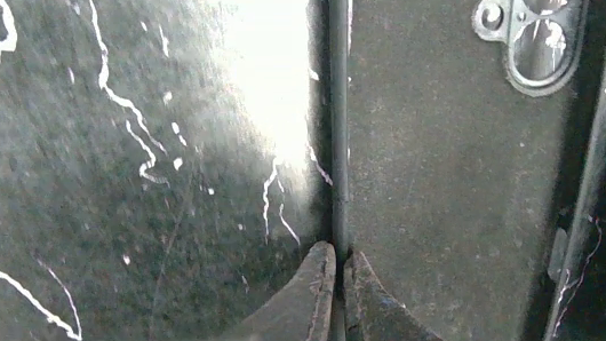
(1) How far would my fingertips travel in a straight line to get to the phone at column 471, row 6, in cm?
Solution: 8.1 centimetres
